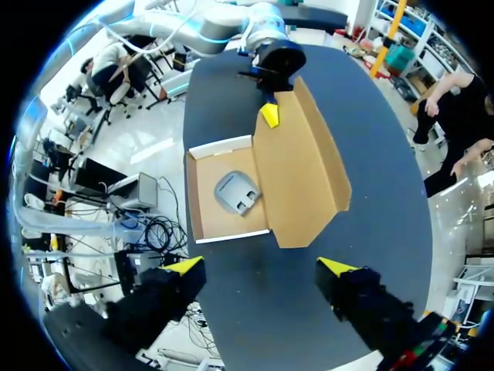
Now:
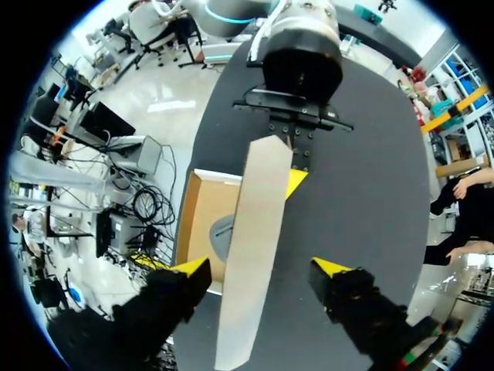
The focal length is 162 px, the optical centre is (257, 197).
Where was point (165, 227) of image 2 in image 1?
[182, 249]
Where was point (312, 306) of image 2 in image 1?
[326, 231]
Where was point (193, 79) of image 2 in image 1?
[163, 116]
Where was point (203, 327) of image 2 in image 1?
[233, 296]
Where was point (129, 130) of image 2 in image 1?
[121, 177]
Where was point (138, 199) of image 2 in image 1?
[149, 233]
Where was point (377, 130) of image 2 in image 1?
[319, 81]
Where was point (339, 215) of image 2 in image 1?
hidden
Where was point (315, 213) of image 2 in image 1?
hidden
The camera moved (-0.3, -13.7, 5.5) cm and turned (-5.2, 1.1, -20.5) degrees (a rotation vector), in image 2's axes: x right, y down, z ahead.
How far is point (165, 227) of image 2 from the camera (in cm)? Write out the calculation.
In image 1: (182, 249)
Lens distortion: too large to triangulate
Depth by eye ≈ 92.6 cm
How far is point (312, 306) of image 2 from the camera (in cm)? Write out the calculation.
In image 1: (326, 231)
Lens distortion: too large to triangulate
Depth by eye ≈ 26.6 cm
